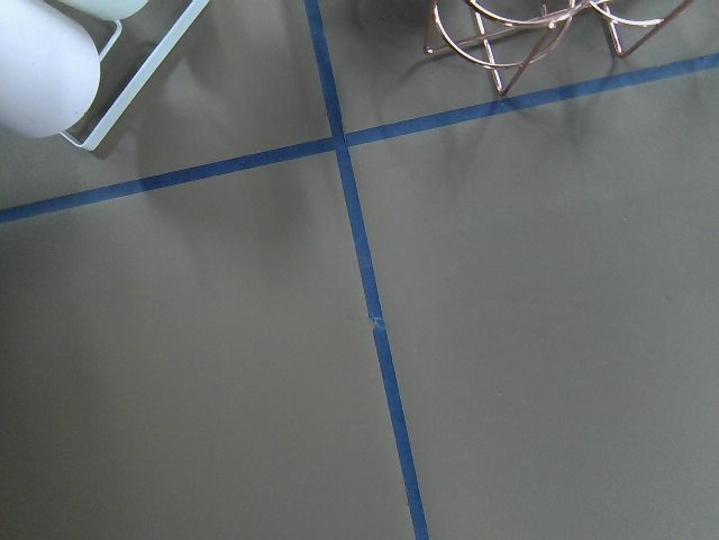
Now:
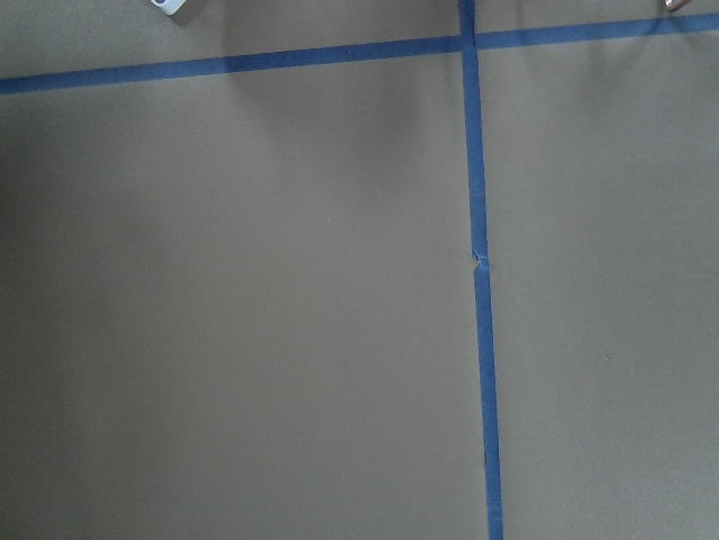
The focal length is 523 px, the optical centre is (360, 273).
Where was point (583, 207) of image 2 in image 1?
[457, 265]
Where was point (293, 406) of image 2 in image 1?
[232, 470]
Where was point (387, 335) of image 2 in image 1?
[306, 397]
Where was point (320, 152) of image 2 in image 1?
[229, 247]
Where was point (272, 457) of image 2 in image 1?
[219, 519]
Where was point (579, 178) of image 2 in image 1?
[449, 241]
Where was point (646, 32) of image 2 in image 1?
[486, 113]
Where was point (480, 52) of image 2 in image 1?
[350, 148]
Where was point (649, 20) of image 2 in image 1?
[487, 104]
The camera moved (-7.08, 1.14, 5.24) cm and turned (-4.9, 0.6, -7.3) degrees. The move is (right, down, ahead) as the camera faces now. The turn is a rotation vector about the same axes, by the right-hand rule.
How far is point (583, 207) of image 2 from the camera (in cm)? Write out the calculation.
Match in image 1: (457, 265)
Lens distortion: small
Corrected for the turn = (457, 265) rotated by (4.9, -0.6, 7.3) degrees = (455, 232)
Shift in x = 455 - 583 = -128 px
Pixels from centre = 455 - 360 = 95 px
Depth = (focal length · move right - pixels from centre · move ahead) / shift = (523 · (-7.08) - 95 · 5.24) / (-128) = (-3702.84 - 497.8) / (-128) = -4200.64 / (-128) = 32.8 cm
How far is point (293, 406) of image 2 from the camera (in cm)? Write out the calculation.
Match in image 1: (232, 470)
Lens distortion: small
Corrected for the turn = (232, 470) rotated by (4.9, -0.6, 7.3) degrees = (209, 403)
Shift in x = 209 - 293 = -84 px
Pixels from centre = 209 - 360 = -151 px
Depth = (focal length · move right - pixels from centre · move ahead) / shift = (523 · (-7.08) - (-151) · 5.24) / (-84) = (-3702.84 - (-791.24)) / (-84) = -2911.6 / (-84) = 34.7 cm
